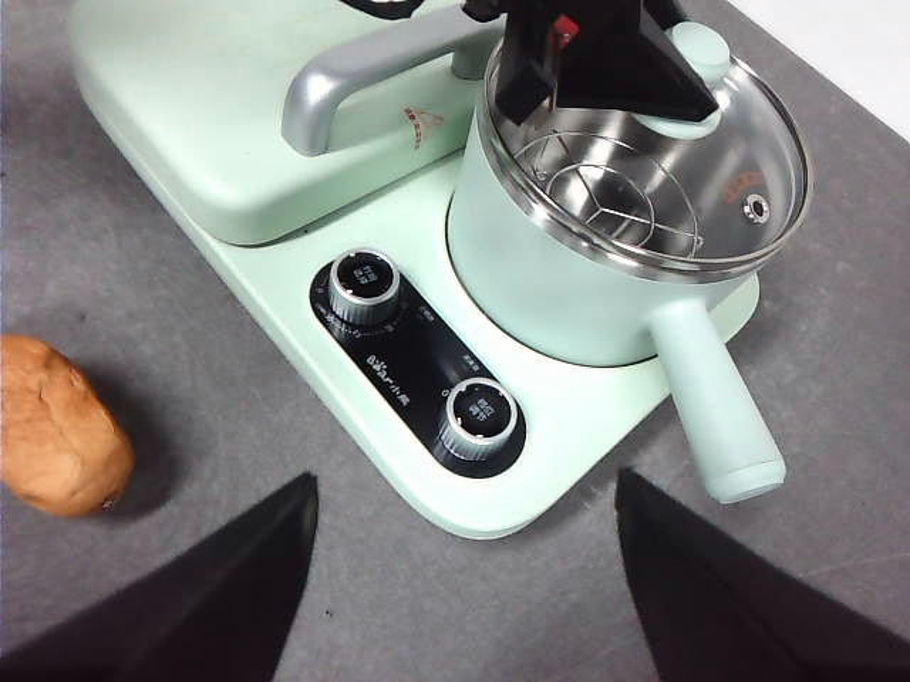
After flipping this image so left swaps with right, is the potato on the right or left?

Right.

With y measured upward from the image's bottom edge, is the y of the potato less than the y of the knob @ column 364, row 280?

Yes.

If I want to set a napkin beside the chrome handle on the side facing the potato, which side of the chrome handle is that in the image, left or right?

Left.

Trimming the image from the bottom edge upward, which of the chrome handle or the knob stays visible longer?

The chrome handle.

